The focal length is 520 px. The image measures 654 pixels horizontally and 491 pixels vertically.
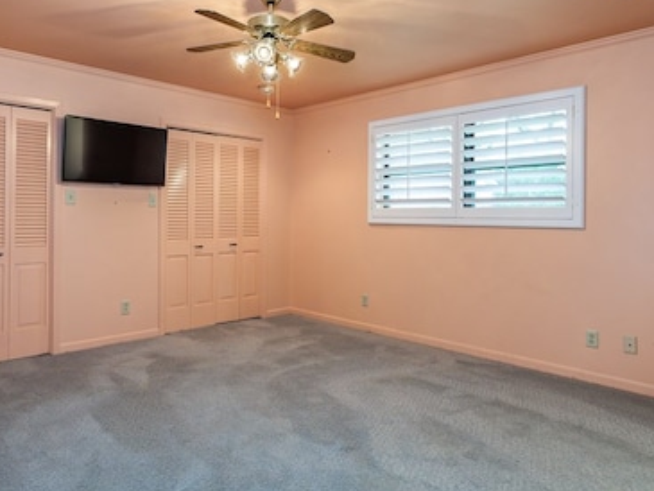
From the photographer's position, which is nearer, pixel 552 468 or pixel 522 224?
pixel 552 468

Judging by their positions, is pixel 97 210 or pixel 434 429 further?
pixel 97 210

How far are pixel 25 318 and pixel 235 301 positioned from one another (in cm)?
212

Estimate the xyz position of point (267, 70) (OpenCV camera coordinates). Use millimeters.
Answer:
(-346, -1010, 2935)

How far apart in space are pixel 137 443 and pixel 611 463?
2.37 metres

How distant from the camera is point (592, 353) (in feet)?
13.0

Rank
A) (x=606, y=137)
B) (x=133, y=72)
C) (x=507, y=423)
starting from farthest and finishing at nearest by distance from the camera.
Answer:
1. (x=133, y=72)
2. (x=606, y=137)
3. (x=507, y=423)

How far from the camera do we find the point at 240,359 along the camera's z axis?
4.31 meters

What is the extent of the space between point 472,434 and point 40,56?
4.18 m

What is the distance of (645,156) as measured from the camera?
3633 millimetres

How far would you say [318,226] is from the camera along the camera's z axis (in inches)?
232

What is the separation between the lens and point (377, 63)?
4.25m

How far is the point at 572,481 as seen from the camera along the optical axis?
2.49m

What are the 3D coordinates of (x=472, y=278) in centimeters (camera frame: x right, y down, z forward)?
(124, 28, 460)

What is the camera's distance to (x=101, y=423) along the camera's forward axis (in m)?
2.95

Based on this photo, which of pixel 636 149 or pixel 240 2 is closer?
pixel 240 2

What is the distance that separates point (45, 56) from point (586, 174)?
4.31 meters

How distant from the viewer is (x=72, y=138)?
4214 mm

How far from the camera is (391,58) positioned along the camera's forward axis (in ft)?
13.5

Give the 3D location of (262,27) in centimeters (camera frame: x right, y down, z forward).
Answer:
(-36, -122, 283)

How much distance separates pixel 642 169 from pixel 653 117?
13.8 inches

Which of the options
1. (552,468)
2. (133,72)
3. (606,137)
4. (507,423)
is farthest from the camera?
(133,72)

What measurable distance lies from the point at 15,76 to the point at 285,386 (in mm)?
3213
